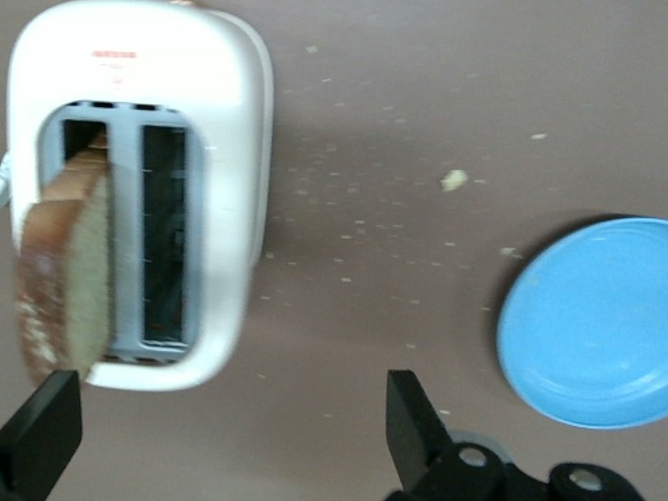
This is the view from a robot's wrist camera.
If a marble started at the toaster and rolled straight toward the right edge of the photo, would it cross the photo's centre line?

yes

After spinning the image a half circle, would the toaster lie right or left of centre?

right

